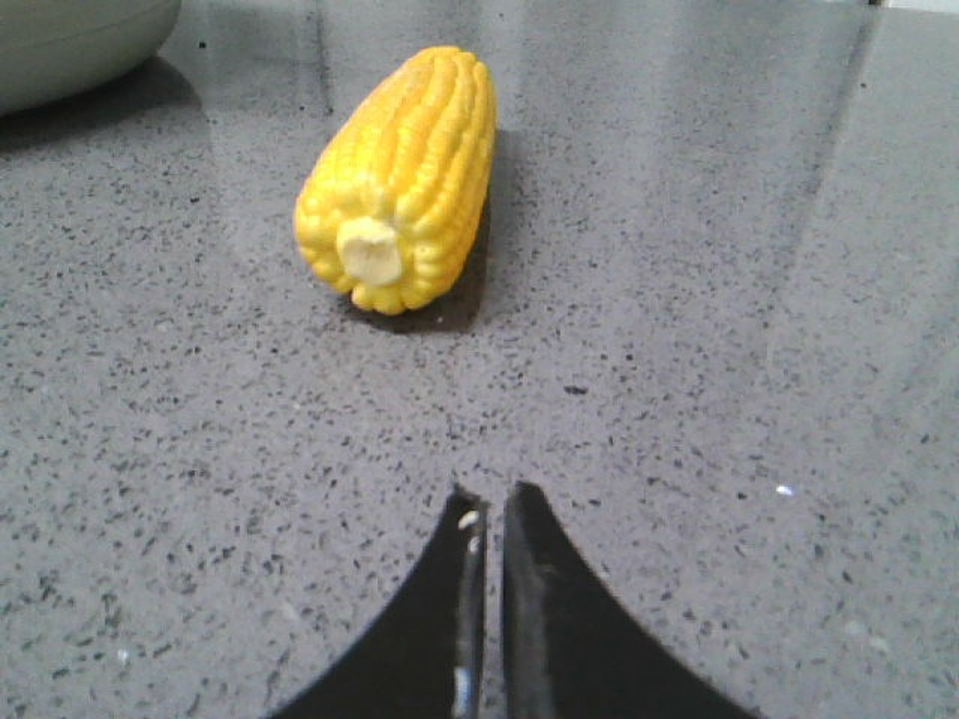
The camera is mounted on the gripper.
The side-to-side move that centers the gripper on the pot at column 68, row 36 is 17 centimeters to the left.
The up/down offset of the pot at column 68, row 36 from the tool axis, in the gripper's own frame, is 8 centimeters up.
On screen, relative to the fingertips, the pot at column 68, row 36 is higher.
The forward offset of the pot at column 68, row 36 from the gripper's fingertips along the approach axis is 23 centimeters.
